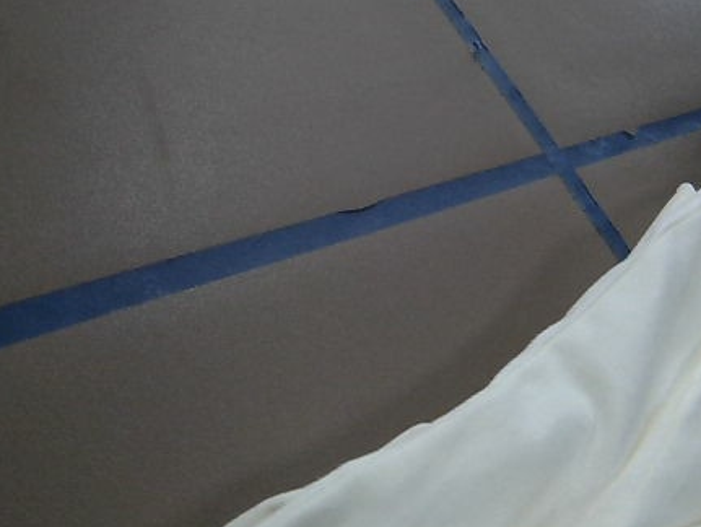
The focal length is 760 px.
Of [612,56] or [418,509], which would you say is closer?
[418,509]

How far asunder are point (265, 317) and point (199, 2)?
11.9cm

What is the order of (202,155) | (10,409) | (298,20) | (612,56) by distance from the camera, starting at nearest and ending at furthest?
(10,409) → (202,155) → (298,20) → (612,56)

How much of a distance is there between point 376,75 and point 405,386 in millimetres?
122

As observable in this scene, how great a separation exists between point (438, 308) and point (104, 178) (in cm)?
10.2

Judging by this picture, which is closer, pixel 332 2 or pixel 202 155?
pixel 202 155

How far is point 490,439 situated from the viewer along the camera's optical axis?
0.200 metres

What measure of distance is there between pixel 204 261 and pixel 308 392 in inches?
1.80

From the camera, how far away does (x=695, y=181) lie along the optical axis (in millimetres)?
314

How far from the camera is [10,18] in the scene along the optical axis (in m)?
0.226

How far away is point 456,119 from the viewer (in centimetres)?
27.8

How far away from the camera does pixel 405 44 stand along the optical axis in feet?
0.957

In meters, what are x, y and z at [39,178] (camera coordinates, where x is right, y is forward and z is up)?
(-0.081, 0.203, 0.022)

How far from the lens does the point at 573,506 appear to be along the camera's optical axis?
20.2cm

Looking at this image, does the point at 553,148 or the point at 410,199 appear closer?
the point at 410,199

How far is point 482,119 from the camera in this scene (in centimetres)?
28.4

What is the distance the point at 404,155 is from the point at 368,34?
5.8cm

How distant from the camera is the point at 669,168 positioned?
313 mm

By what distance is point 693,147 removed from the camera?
1.086ft

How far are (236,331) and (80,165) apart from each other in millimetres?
62

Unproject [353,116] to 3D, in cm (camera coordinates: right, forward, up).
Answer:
(0.1, 25.9, 5.1)

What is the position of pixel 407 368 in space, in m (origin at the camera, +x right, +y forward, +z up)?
(0.016, 0.214, -0.030)

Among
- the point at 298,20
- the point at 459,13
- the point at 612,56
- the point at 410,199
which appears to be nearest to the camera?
the point at 410,199
